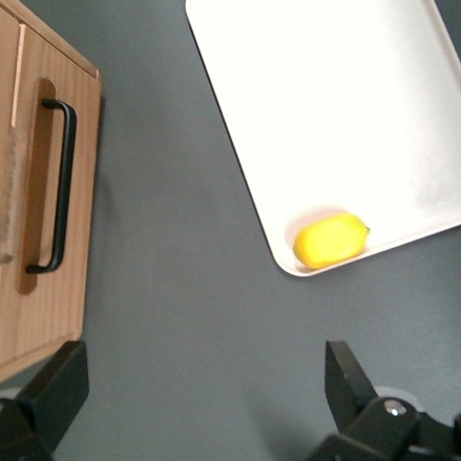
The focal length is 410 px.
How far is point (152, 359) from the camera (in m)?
0.50
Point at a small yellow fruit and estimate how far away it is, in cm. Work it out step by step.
Location: (333, 239)
Edges: (295, 254), (367, 227)
Apparent size = √((367 − 295)² + (254 − 227)²) = 77 px
True size ≈ 8.1 cm
Depth = focal length × true size ÷ apparent size = 410 × 8.1 ÷ 77 = 43.1 cm
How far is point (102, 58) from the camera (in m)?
0.52
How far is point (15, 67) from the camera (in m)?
0.35
